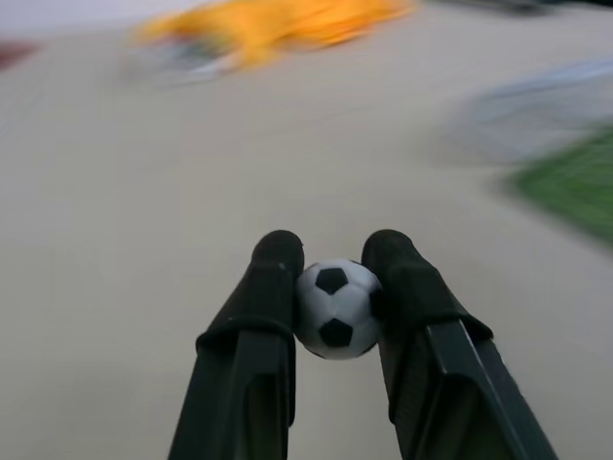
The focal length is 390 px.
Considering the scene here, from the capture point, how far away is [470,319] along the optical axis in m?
0.065

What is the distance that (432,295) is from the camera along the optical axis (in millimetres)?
68

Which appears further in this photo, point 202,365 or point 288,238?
point 288,238

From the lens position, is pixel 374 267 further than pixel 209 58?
No

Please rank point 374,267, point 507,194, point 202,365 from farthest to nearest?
1. point 507,194
2. point 374,267
3. point 202,365

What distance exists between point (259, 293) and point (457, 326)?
3.4 centimetres

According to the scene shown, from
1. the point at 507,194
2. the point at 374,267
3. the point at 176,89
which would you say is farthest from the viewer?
the point at 176,89

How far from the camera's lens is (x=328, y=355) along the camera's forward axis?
76 millimetres

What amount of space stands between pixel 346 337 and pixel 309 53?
473 millimetres

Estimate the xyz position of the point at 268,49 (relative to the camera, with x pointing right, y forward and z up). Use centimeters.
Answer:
(-4.2, 42.3, 20.0)

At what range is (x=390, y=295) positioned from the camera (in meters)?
0.073

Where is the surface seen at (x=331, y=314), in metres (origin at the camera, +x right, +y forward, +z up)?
(0.005, 0.073, -0.016)

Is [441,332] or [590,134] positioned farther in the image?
[590,134]

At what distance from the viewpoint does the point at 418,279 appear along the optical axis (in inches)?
2.84

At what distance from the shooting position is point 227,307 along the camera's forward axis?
67 millimetres

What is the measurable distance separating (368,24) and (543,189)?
38.8 centimetres

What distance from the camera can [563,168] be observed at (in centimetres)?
25.8

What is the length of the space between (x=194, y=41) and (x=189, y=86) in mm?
61

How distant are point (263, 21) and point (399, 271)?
1.432ft

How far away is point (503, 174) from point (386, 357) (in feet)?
0.722

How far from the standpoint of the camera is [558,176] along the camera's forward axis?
250 millimetres

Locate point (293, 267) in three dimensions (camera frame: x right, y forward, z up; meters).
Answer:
(-0.003, 0.081, -0.008)

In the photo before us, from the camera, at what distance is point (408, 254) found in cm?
8.3
